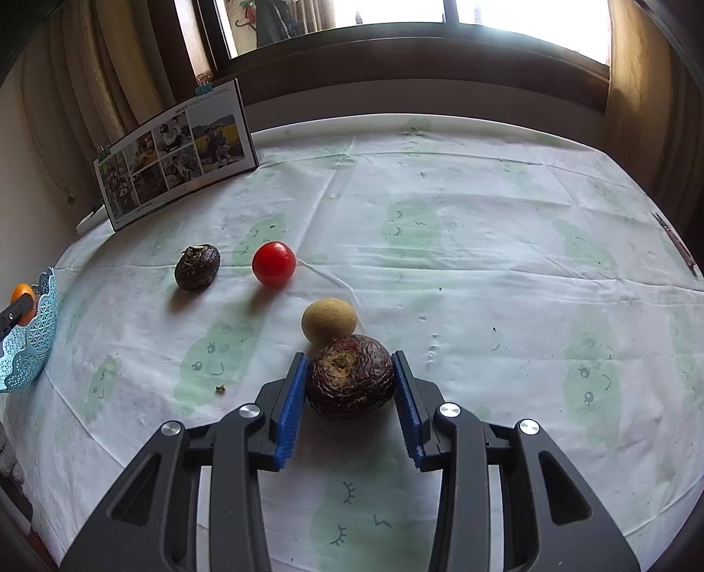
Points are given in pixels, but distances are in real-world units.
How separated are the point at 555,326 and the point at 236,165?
0.40 m

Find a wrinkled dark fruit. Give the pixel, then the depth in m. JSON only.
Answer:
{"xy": [350, 374], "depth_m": 0.100}

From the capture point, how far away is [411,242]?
0.605ft

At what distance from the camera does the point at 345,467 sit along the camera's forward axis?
99 millimetres

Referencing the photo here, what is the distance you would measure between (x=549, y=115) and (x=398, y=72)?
15.79 inches

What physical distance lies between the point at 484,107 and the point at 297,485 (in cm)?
74.5

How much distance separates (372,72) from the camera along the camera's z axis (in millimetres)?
498

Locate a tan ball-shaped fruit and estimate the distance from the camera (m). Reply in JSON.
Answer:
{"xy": [329, 321], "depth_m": 0.128}

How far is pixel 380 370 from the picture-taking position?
0.10 m

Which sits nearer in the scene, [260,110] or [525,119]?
[525,119]

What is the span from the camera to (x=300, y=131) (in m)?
0.36

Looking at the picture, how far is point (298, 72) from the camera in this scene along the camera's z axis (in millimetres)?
518

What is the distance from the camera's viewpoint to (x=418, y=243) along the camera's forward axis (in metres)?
0.18

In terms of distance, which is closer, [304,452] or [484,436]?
[484,436]

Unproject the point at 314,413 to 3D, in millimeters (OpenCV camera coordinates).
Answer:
(-17, 59, 117)

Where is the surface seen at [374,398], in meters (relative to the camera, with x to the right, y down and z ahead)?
(0.009, 0.041, 0.097)

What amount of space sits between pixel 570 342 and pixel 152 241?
0.41 m

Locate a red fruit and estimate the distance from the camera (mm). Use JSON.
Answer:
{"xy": [273, 263], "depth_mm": 165}

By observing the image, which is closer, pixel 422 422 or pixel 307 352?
pixel 422 422

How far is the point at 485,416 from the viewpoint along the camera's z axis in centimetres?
10.2
